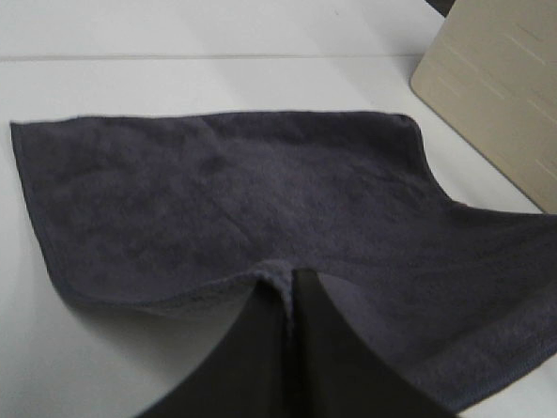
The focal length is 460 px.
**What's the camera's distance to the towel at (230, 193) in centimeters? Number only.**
34.3

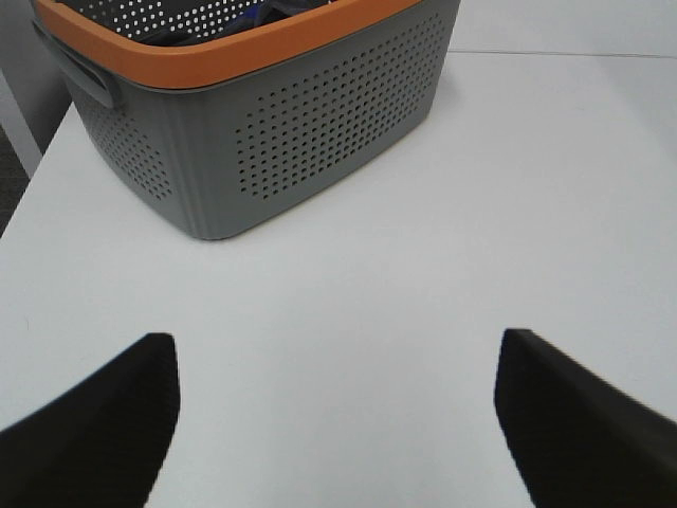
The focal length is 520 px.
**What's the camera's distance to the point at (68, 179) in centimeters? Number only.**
51.5

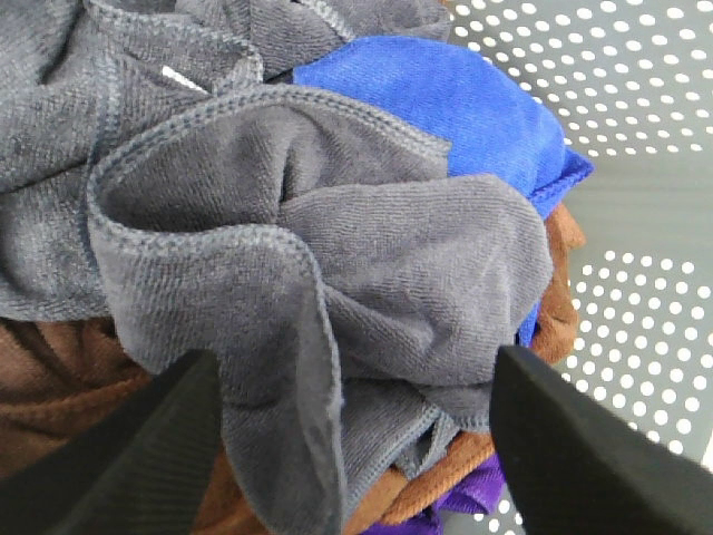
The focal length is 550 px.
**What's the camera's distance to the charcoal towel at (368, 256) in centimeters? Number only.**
19.3

